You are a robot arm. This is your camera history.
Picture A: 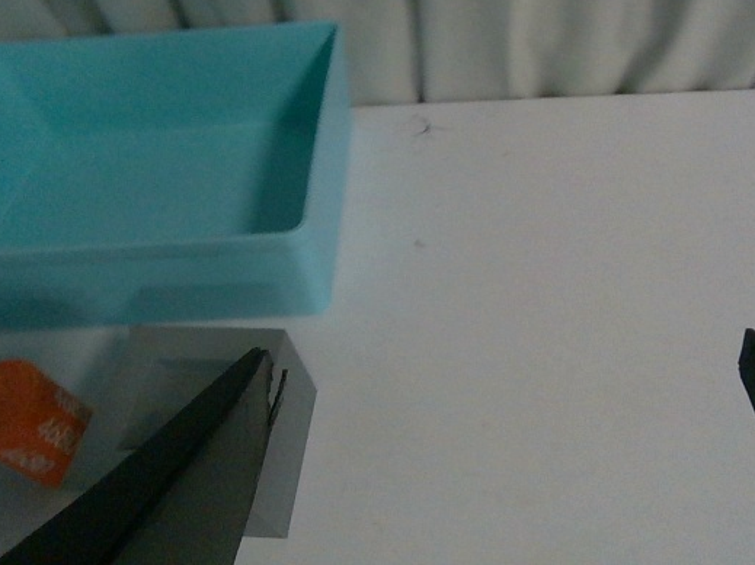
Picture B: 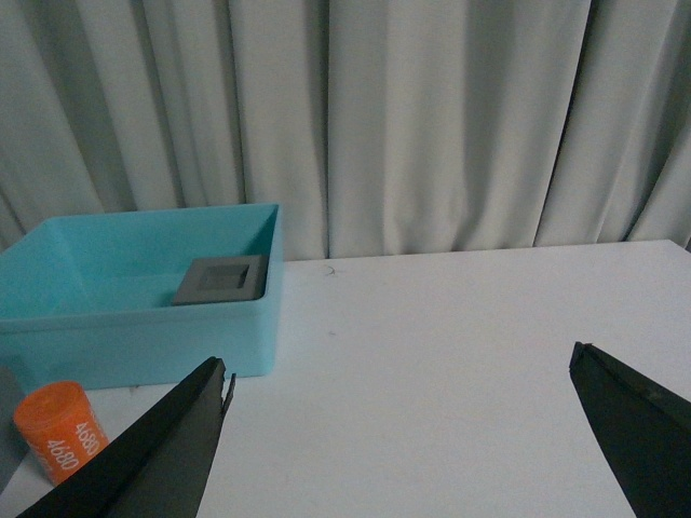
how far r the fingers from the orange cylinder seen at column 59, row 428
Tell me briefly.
331 millimetres from the fingertips.
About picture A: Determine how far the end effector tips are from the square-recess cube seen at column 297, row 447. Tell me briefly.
Roughly 292 millimetres.
